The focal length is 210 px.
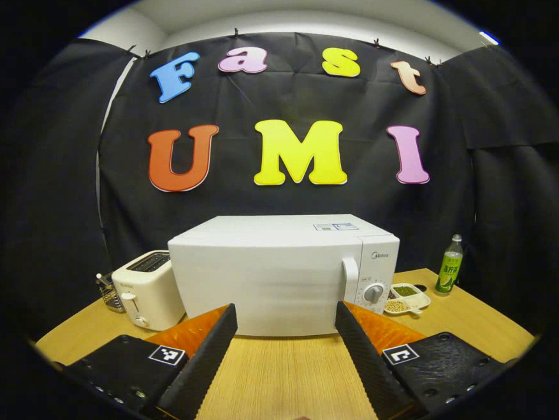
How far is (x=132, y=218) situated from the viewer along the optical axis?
0.719 meters

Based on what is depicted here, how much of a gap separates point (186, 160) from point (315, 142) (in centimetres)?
50.2

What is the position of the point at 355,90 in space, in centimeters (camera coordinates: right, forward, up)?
(32.8, 71.4, 60.9)

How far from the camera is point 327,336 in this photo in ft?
1.133

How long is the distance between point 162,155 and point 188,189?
209mm

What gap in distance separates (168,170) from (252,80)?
0.555 metres

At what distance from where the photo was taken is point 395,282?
559 mm

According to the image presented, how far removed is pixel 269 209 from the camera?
0.732m

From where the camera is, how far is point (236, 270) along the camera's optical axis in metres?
0.309

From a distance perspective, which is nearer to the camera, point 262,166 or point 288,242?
point 288,242

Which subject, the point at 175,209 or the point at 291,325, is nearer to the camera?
the point at 291,325

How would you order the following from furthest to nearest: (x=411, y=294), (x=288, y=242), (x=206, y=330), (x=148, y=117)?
(x=148, y=117) → (x=411, y=294) → (x=288, y=242) → (x=206, y=330)

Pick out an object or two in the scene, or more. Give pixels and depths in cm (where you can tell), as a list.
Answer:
- white microwave (273, 273): 30.8 cm
- wire utensil basket (110, 294)
- handle (350, 278): 27.9 cm
- wooden table (292, 375)
- green bottle (449, 265): 39.3 cm
- white toaster (148, 295): 30.2 cm

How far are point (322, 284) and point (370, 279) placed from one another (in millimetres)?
83

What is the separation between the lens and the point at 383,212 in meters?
0.715

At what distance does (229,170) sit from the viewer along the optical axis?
0.727 m

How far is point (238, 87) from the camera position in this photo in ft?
2.319

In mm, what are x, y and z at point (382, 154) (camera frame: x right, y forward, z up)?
(405, 712, 258)
